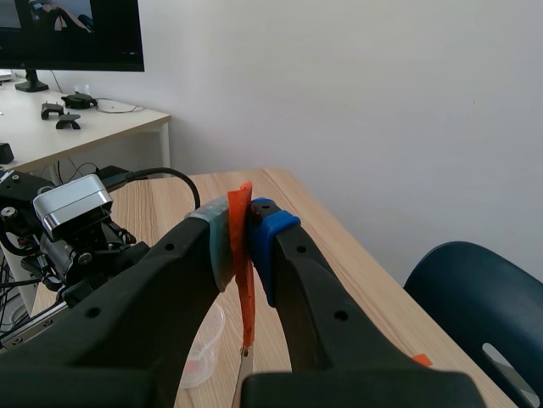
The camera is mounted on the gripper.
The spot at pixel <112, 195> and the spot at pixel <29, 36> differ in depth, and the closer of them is the spot at pixel <112, 195>.
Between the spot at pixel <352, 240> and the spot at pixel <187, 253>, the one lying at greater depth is the spot at pixel <352, 240>.
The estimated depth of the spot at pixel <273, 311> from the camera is 548 millimetres.
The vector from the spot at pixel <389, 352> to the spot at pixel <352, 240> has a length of 708 millimetres.
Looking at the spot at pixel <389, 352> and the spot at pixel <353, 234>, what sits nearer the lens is the spot at pixel <389, 352>.
